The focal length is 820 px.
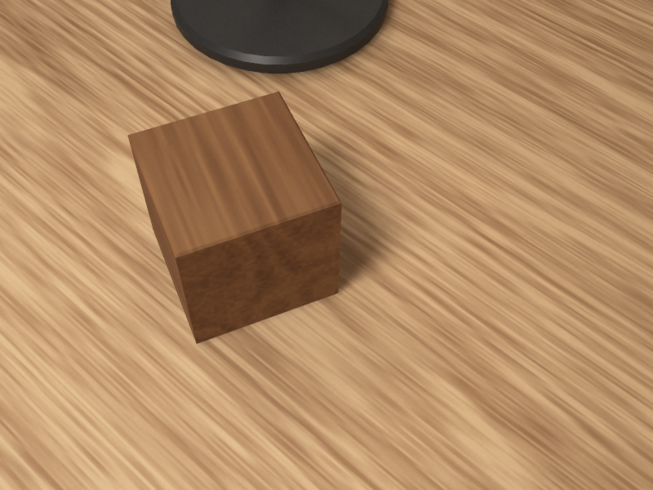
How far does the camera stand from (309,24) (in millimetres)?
300

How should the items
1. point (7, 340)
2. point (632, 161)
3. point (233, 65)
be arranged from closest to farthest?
point (7, 340), point (632, 161), point (233, 65)

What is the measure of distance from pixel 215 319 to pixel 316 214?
0.04 m

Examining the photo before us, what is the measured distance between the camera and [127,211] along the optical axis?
25.8 cm

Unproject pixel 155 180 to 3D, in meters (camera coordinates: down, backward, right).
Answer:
(-0.016, -0.209, -0.044)

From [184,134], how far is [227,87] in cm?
7.7

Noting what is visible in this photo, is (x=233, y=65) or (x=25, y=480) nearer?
(x=25, y=480)

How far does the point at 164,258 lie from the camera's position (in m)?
0.24

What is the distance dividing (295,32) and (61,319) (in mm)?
134

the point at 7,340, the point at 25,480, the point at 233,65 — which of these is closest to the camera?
the point at 25,480

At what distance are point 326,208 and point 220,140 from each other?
0.04 m

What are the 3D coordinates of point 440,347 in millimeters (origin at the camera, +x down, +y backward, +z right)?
(29, -231, 32)

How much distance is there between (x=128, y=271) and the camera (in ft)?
0.80

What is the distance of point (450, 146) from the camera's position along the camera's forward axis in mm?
276

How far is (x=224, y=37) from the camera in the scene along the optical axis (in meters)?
0.29

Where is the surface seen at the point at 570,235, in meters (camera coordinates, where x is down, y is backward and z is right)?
(-0.003, -0.255, 0.076)

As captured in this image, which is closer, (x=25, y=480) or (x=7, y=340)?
(x=25, y=480)

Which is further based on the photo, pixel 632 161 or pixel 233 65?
pixel 233 65

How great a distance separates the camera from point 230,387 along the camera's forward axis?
0.22 m

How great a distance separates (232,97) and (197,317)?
99 mm

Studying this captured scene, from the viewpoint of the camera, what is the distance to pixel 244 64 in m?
0.29

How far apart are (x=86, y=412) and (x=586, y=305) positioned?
0.14 meters

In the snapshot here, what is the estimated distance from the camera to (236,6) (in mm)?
305
